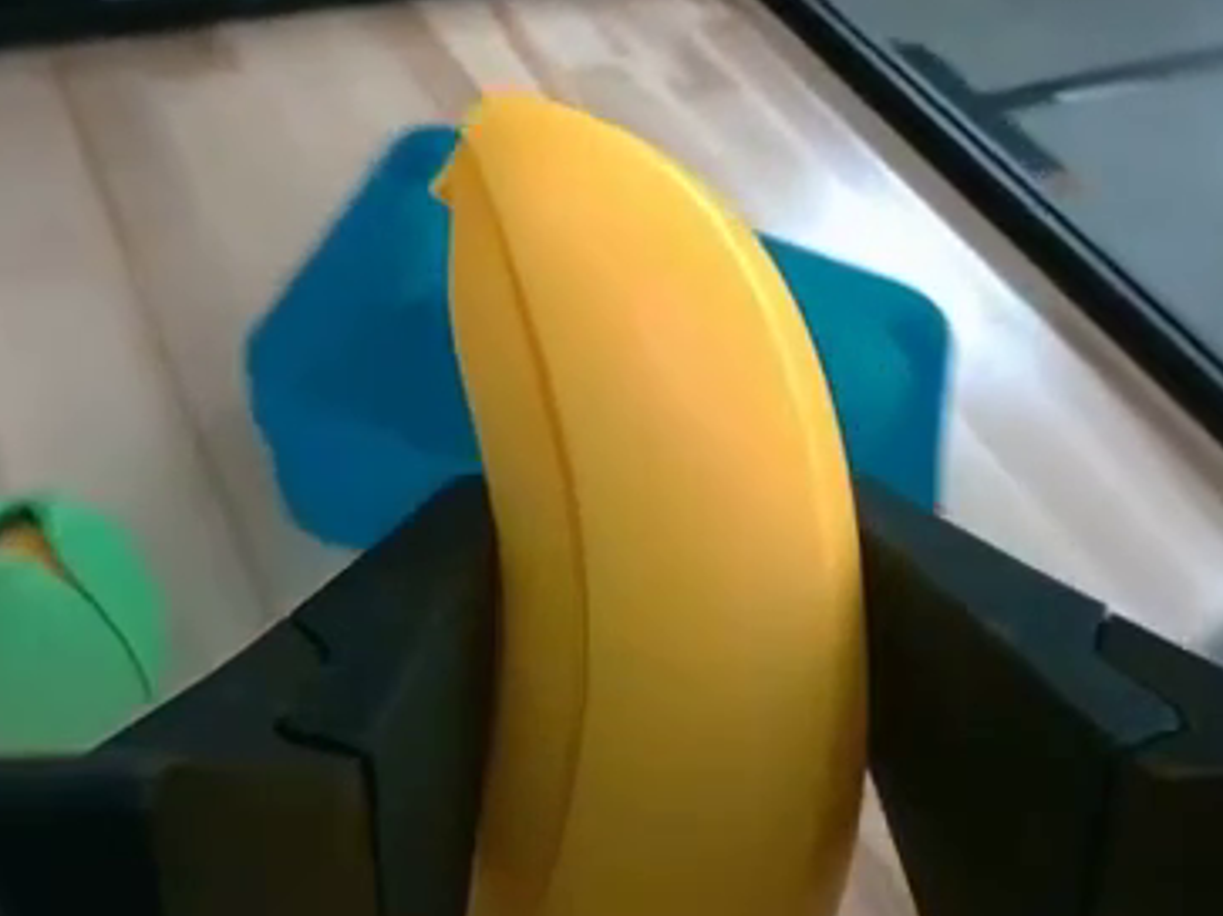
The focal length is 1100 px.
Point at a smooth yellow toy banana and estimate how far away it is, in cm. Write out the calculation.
Location: (675, 772)
Edge pixels: (498, 526), (852, 510)
Span in pixels = sqrt((852 - 498)^2 + (526 - 510)^2) = 354 px
True span: about 2.8 cm
Depth = focal length * true span / span in pixels = 1100 * 2.8 / 354 = 8.7 cm
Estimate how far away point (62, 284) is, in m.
0.37
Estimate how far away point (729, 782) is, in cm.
8.1
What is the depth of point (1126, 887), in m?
0.06
